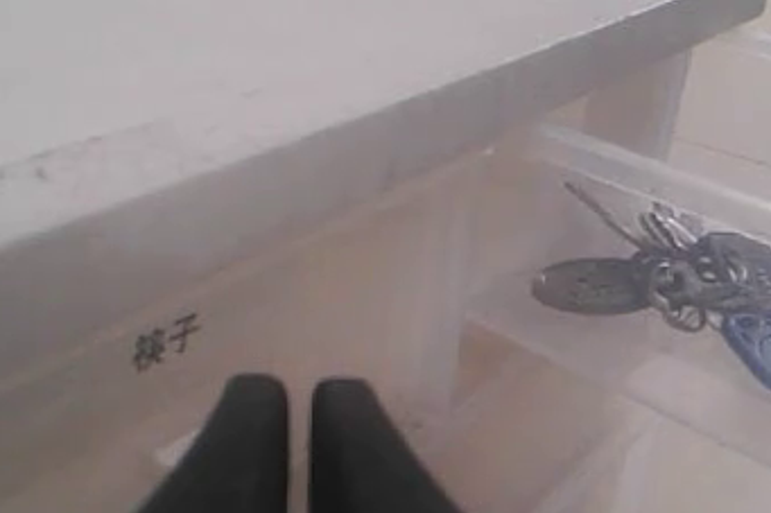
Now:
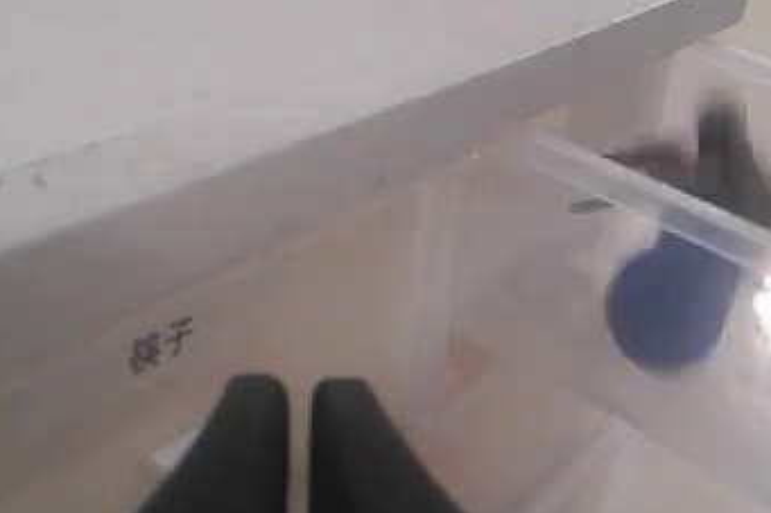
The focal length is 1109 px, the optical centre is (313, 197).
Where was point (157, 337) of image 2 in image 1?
[161, 334]
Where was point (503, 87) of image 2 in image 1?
[514, 78]
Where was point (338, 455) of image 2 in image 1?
on the gripper
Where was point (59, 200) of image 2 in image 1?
[61, 193]
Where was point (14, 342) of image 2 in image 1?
[15, 339]
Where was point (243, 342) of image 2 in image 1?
[249, 339]
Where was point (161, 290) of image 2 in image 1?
[166, 286]
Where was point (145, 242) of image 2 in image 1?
[149, 237]
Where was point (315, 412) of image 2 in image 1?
on the gripper
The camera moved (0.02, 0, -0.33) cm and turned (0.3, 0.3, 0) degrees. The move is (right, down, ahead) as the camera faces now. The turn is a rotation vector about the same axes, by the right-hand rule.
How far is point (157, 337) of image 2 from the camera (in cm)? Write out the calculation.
Same point in image 1: (161, 334)
Lens distortion: small
With the camera's turn undone = (161, 334) rotated by (-0.3, -0.3, 0) degrees = (155, 340)
Disparity in y = 340 − 337 = 3 px, too small to triangulate
Estimated depth ≈ 15.7 cm
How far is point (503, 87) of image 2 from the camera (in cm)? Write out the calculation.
Same point in image 1: (514, 78)
Lens distortion: small
With the camera's turn undone = (514, 78) rotated by (-0.3, -0.3, 0) degrees = (508, 84)
Disparity in x = 508 − 503 = 5 px, too small to triangulate
Estimated depth ≈ 19.2 cm
